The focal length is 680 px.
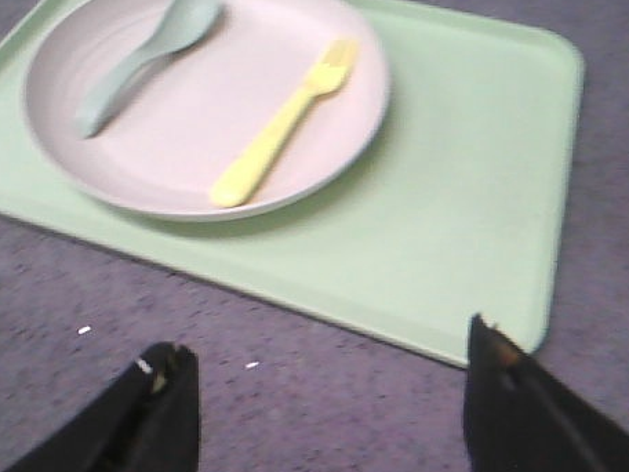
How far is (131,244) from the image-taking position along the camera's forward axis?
0.379m

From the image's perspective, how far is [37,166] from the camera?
0.412m

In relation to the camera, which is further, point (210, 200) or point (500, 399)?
point (210, 200)

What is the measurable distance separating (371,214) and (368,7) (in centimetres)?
18.5

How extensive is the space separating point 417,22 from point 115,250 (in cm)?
26.7

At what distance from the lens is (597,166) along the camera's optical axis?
1.356ft

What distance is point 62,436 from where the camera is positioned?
84mm

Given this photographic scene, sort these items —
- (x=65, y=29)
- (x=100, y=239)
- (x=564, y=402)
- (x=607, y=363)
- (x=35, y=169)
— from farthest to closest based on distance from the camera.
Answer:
(x=65, y=29)
(x=35, y=169)
(x=100, y=239)
(x=607, y=363)
(x=564, y=402)

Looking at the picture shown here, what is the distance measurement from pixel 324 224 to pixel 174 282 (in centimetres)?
8.9

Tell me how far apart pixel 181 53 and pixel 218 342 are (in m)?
0.217

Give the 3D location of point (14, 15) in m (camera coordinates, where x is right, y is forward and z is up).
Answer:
(-0.220, 0.494, 0.161)

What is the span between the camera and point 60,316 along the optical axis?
0.361 m

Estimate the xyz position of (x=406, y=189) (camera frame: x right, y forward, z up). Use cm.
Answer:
(5.4, 40.1, 2.7)

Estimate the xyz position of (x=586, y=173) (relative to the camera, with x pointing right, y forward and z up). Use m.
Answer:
(0.164, 0.410, 0.038)

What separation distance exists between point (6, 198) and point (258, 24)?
8.10 inches

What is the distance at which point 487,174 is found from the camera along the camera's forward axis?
407 mm

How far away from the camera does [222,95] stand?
44.1 centimetres

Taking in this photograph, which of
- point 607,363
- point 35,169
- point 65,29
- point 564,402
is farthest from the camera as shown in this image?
point 65,29

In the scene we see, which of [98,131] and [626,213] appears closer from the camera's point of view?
[626,213]

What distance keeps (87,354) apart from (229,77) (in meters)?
0.202

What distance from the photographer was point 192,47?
46.6 centimetres

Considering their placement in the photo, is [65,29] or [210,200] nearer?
[210,200]

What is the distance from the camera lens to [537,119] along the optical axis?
17.01 inches
